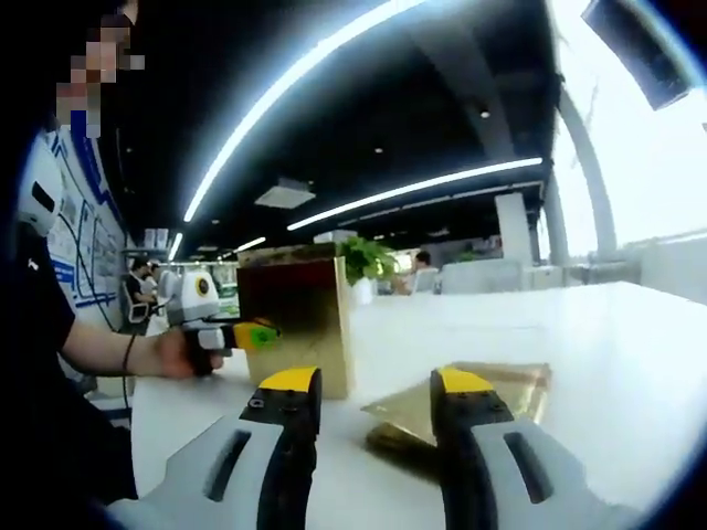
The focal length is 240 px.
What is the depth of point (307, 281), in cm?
22.9
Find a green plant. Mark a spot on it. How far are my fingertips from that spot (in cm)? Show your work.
Where the fingertips would meet: pixel (392, 360), depth ≈ 12.8 cm
Green plant: pixel (369, 260), depth ≈ 98.6 cm
Forward = object depth − fingertip depth = 98.6 − 12.8 = 85.8 cm
Right of the fingertips ≈ -2.4 cm
Down from the fingertips ≈ -7.5 cm
Straight-line distance = √(forward² + right² + down²) = √(85.8² + (-2.4)² + (-7.5)²) = 86.2 cm
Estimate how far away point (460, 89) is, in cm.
200.2
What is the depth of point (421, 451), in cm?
12.6
